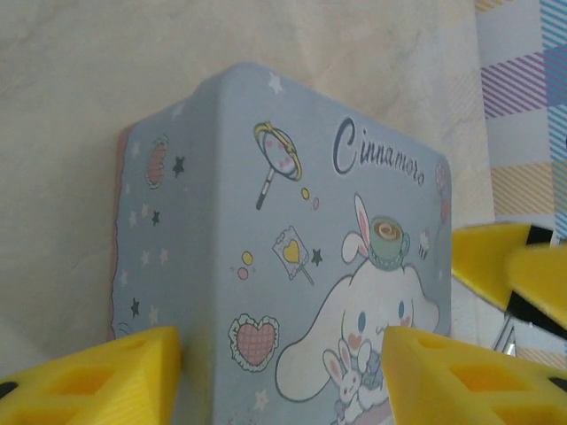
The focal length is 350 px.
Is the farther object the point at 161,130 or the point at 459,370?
the point at 161,130

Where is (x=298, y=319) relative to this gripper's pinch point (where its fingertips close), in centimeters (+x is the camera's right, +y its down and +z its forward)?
(0.5, -0.2, 1.6)

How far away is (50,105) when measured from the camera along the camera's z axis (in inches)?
5.01

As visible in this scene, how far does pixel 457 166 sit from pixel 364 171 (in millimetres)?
377

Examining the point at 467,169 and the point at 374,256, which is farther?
the point at 467,169

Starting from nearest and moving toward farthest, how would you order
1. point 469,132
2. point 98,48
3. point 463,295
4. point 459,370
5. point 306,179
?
point 459,370 < point 306,179 < point 98,48 < point 463,295 < point 469,132

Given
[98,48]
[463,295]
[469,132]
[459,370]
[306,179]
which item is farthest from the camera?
[469,132]

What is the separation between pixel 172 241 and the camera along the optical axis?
10.5 centimetres

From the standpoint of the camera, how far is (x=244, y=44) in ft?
0.643

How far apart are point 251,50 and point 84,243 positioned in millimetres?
138

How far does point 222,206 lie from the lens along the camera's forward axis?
0.091 m

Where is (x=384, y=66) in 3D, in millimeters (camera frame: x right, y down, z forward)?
(97, -134, 316)

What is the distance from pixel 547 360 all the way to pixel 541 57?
1.772ft

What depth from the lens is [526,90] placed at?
56.9 cm

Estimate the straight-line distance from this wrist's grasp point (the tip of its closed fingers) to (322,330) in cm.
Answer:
2.9

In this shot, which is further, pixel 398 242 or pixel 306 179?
pixel 398 242

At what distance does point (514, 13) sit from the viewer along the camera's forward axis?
558 millimetres

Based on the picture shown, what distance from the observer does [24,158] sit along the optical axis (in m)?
0.121

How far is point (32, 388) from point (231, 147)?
0.218 feet

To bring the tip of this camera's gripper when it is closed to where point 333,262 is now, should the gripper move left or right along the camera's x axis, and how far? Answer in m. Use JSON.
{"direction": "right", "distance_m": 0.019}

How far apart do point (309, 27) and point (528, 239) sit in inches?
7.94

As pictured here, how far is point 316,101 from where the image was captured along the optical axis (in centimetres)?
12.0

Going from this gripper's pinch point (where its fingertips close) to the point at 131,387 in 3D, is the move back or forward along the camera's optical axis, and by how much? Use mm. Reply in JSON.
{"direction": "back", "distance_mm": 28}

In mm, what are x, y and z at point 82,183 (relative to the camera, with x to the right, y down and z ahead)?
(-76, -12, 134)

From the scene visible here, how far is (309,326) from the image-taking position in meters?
0.113

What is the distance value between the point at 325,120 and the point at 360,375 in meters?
0.097

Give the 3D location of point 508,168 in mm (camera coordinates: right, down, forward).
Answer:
(410, -80, 612)
